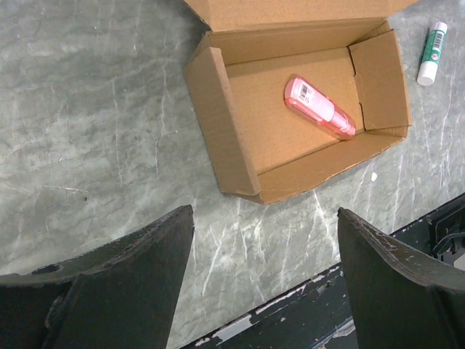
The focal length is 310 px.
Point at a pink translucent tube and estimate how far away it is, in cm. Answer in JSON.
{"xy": [306, 101], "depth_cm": 26.3}
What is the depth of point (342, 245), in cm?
13.6
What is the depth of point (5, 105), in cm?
16.4
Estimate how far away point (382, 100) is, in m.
0.304
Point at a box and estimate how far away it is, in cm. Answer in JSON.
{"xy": [324, 40], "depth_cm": 26.7}
